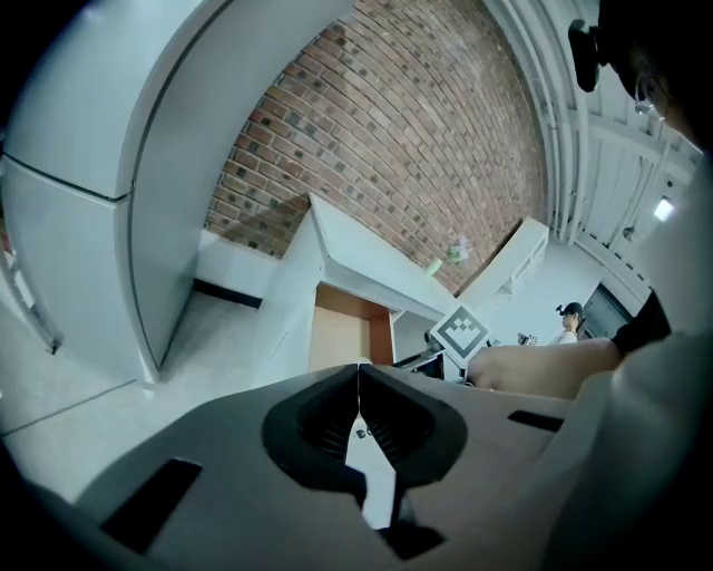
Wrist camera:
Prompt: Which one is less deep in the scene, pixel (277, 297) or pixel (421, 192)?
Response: pixel (277, 297)

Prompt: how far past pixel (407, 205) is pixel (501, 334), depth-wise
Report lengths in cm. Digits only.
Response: 106.9

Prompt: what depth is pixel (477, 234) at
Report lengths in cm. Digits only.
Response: 135.0

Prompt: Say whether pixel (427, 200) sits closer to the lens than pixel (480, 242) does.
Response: Yes

